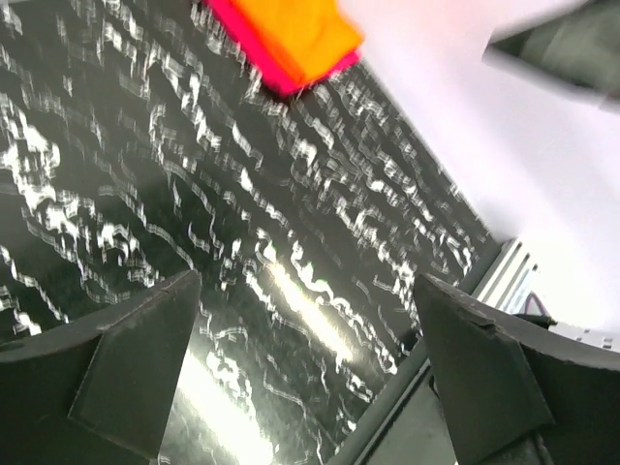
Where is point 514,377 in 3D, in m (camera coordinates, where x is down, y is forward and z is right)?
(0.030, 0.079, 0.043)

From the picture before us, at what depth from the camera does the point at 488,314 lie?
102mm

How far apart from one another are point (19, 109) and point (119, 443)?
0.482m

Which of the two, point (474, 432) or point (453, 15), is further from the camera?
point (453, 15)

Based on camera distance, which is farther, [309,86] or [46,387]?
[309,86]

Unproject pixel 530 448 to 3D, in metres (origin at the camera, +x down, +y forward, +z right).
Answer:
(0.042, 0.074, 0.043)

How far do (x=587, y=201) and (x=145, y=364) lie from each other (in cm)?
79.8

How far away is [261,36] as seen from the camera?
1.909 ft

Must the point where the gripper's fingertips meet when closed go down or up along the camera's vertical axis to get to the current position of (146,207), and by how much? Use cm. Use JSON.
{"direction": "up", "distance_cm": 5.4}

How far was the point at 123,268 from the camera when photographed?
16.80 inches

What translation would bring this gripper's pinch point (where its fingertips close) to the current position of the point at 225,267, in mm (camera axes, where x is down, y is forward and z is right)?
(21, 334, -108)

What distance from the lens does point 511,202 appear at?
0.767 meters

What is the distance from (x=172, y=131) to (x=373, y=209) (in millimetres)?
332

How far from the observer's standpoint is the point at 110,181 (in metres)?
0.449

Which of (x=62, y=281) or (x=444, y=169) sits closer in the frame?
(x=62, y=281)

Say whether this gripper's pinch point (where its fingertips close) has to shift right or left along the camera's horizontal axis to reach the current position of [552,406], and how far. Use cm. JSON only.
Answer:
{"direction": "right", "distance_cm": 4.5}

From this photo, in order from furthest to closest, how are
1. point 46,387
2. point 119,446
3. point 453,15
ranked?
point 453,15 > point 119,446 > point 46,387

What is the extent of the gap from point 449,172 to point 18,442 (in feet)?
2.587

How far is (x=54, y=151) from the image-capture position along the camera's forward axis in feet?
1.410

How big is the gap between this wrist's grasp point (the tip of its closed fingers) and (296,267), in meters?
0.385

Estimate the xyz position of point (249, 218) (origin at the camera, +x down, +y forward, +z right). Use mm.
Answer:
(-24, 521, -85)

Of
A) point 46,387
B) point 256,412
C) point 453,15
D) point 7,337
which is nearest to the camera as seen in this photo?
point 46,387

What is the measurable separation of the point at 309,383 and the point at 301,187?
28.0cm

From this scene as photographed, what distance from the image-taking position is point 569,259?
759 millimetres

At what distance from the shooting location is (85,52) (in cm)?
48.3

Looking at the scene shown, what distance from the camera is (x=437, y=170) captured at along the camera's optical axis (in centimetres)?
74.7

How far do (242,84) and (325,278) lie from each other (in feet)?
1.066
